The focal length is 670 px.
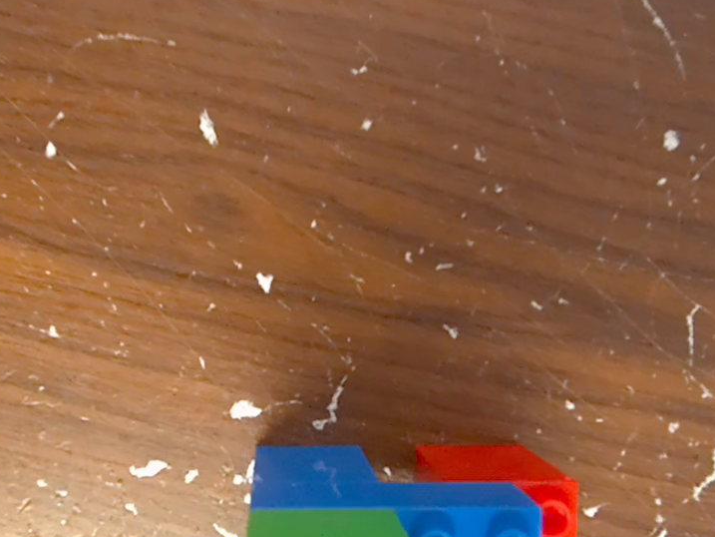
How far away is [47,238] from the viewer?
190 mm

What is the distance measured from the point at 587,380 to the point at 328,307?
0.08 metres

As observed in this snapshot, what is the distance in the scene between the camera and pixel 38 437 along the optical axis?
7.35 inches

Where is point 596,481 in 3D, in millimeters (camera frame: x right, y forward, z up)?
(68, 209, -59)

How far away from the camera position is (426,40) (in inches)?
8.13

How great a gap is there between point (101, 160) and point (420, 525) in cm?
13.0

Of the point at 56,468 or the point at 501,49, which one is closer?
the point at 56,468

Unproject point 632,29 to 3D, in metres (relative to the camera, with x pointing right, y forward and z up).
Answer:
(0.072, 0.214, 0.059)

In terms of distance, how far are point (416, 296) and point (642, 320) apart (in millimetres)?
64

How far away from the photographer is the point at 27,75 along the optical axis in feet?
0.63

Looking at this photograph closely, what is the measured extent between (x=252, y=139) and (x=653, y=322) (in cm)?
12.4

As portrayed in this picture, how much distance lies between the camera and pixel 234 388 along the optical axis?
0.20 m

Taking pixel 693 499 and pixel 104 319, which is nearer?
pixel 104 319

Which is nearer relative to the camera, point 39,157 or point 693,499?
point 39,157

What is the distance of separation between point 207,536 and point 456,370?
0.09 meters

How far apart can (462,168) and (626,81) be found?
4.9 centimetres

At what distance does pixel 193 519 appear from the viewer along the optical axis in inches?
7.57

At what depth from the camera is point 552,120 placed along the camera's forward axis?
210 millimetres

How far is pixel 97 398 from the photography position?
0.623 feet

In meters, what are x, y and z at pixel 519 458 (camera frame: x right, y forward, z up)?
(0.044, 0.197, -0.051)

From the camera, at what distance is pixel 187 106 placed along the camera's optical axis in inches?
7.75
